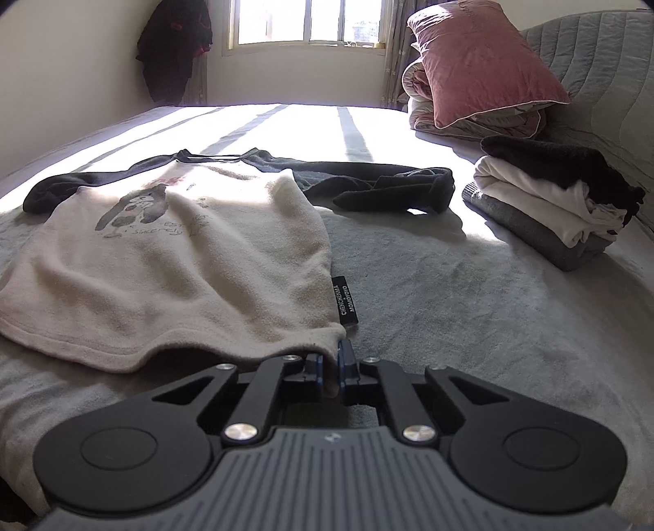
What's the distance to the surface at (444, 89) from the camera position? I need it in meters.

Approximately 0.709 m.

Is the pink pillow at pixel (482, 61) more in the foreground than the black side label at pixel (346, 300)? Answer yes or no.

no

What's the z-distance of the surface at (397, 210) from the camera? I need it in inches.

I'd say 12.9 in.

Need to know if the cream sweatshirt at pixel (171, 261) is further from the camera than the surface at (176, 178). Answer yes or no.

no

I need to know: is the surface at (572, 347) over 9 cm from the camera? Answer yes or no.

yes

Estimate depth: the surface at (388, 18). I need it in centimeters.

The camera is 181.3 cm from the surface at (388, 18).

